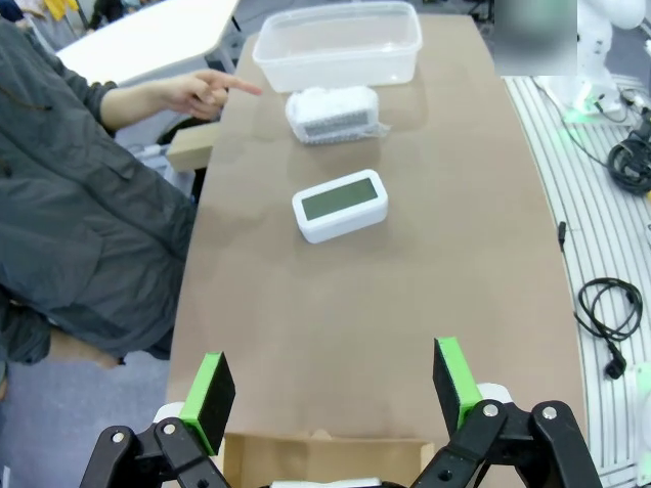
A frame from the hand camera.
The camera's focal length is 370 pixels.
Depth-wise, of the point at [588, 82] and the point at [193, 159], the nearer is the point at [588, 82].
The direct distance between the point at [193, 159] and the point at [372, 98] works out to 137cm.
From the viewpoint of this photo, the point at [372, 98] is 59cm away.
